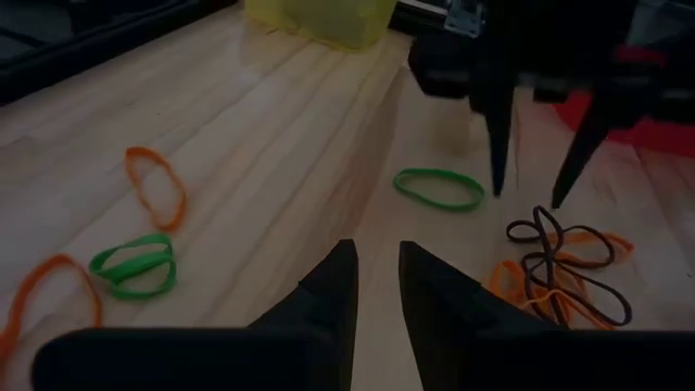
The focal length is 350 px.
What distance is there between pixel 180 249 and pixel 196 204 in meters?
0.035

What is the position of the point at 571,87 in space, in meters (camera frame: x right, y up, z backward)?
(0.139, 0.070, -0.219)

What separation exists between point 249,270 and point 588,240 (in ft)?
0.815

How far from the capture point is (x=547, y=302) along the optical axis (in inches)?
8.51

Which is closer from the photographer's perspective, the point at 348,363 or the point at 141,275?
the point at 348,363

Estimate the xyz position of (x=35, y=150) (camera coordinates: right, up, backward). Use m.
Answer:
(-0.208, 0.032, -0.231)

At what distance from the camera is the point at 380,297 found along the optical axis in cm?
20.1

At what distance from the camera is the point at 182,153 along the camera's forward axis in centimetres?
25.4

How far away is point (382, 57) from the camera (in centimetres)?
43.8

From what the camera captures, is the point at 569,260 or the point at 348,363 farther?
the point at 569,260

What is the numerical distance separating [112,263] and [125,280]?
0.54 inches

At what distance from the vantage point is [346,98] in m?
0.351

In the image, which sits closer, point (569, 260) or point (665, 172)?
point (569, 260)

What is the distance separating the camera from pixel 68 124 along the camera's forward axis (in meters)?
0.254

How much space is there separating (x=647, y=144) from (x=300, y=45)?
41.3cm

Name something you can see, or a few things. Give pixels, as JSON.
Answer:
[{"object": "single green band", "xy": [437, 188]}]

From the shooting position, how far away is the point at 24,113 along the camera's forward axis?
254mm

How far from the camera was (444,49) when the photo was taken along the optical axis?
238 millimetres
